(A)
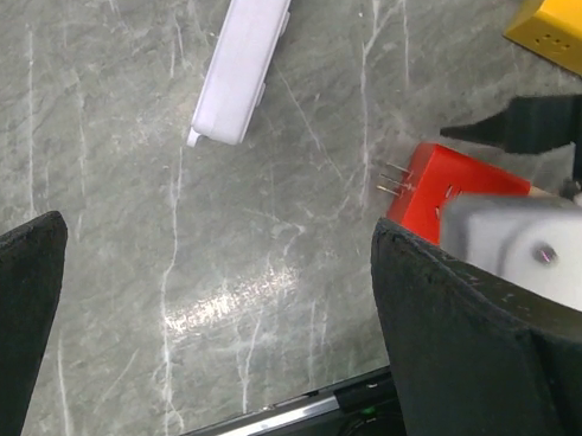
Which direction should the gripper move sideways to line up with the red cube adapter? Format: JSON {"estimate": "right"}
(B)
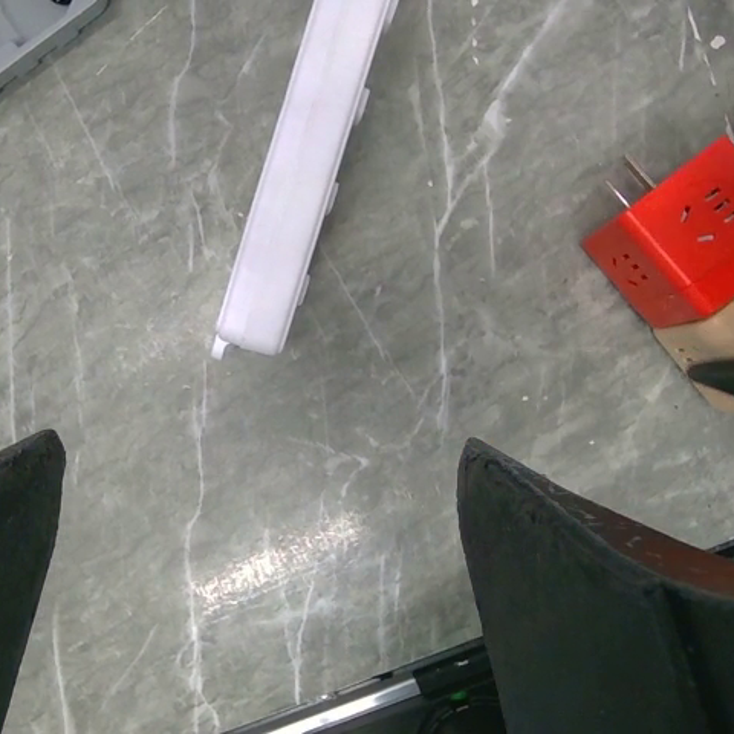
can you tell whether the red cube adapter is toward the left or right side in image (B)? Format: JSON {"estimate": "right"}
